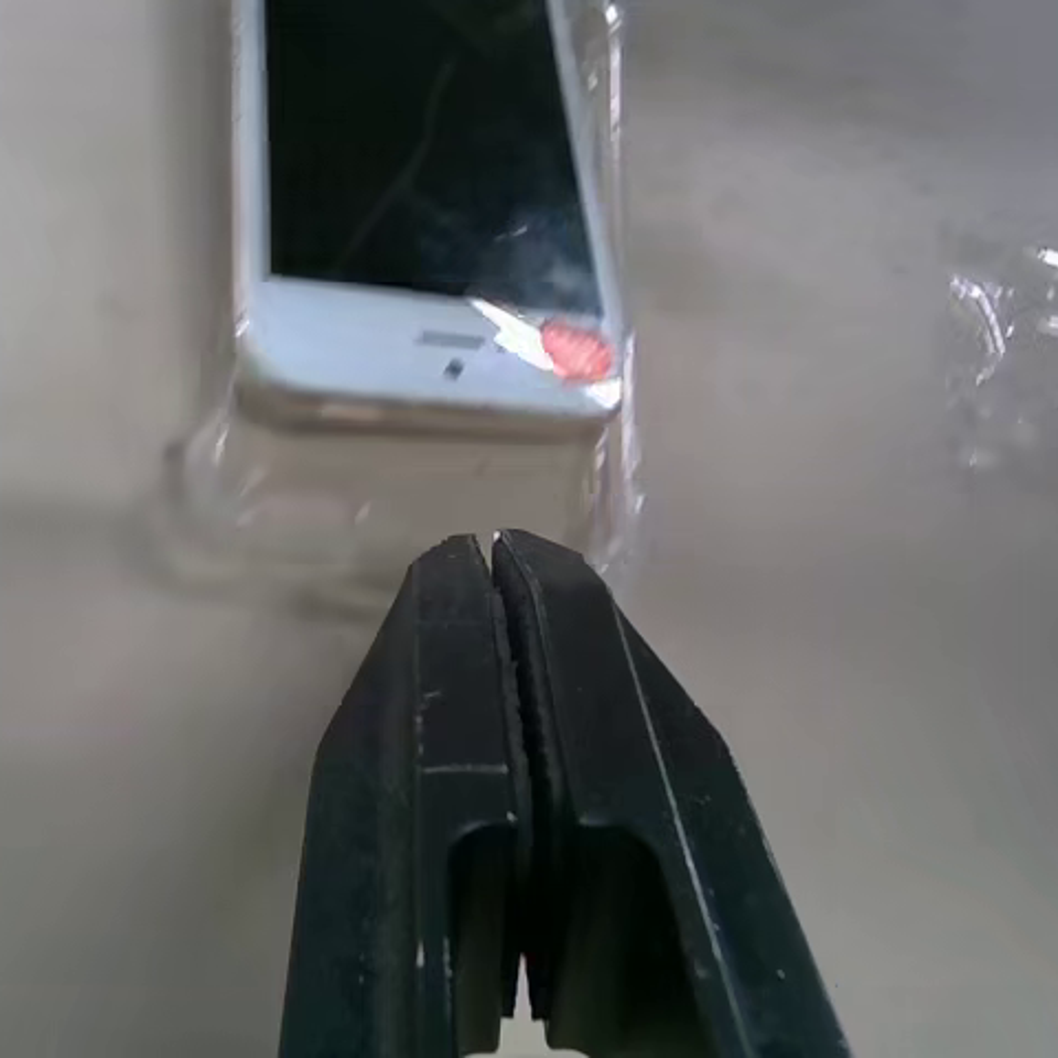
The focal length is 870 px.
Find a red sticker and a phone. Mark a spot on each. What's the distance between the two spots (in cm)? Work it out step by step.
Red sticker: pixel (580, 358), depth: about 11.7 cm
Phone: pixel (428, 285), depth: about 11.5 cm
Offset in the image plane: about 2.3 cm
Depth offset = 11.7 - 11.5 = 0.2 cm
Total distance = sqrt(offset in the image plane^2 + depth offset^2) = sqrt(2.3^2 + 0.2^2) = 2.3 cm
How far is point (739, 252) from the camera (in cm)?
14.7
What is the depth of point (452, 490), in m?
0.11
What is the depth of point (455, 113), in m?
0.13
